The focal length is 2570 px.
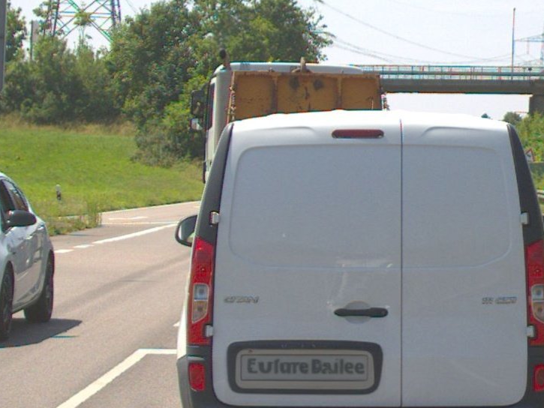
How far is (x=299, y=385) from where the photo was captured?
11.3m

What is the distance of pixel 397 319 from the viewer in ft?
36.8

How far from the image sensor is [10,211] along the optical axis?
24724 mm

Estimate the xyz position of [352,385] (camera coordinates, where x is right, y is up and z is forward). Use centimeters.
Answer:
(35, -80, 1132)

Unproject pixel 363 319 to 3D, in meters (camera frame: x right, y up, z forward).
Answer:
(0.40, -0.51, 11.30)

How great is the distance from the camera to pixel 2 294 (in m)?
22.6

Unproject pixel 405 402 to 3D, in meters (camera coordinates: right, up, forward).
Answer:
(0.59, -0.87, 11.34)

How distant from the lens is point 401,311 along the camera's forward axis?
445 inches

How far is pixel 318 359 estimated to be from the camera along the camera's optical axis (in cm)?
1135

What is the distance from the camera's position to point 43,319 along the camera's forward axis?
916 inches

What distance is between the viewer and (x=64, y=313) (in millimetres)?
25790

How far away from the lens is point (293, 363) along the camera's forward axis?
1137 cm
